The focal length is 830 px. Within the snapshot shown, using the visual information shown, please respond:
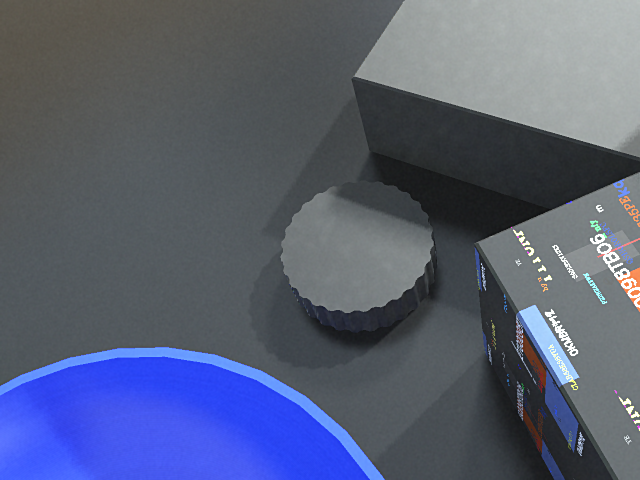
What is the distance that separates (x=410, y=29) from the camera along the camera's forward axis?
0.298 metres

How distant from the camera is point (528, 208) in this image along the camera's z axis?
11.76 inches

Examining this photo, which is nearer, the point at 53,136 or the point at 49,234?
the point at 49,234

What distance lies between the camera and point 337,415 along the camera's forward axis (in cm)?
27.2

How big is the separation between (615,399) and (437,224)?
126 millimetres

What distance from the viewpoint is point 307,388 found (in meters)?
0.279

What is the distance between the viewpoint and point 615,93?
265 mm

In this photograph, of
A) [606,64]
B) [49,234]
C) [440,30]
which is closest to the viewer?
[606,64]

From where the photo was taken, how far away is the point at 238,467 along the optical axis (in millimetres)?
252

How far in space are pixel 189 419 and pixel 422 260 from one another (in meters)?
0.092

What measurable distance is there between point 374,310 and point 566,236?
0.082m

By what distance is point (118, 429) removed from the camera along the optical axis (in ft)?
0.854

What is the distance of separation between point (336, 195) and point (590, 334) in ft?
0.412

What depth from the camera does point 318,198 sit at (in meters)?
0.301

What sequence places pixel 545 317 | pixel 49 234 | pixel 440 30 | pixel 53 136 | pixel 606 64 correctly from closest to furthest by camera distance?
pixel 545 317 → pixel 606 64 → pixel 440 30 → pixel 49 234 → pixel 53 136

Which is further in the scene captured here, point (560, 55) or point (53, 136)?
point (53, 136)

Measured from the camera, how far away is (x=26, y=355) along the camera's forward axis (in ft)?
1.015

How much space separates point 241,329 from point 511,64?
13.1 cm

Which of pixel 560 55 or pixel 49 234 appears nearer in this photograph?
pixel 560 55

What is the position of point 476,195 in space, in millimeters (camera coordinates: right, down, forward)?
(58, -16, 306)

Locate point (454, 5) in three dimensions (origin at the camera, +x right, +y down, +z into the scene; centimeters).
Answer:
(4.9, -8.5, 30.0)

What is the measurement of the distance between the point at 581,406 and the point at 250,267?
151mm

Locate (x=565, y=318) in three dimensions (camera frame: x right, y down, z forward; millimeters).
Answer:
(59, 19, 199)
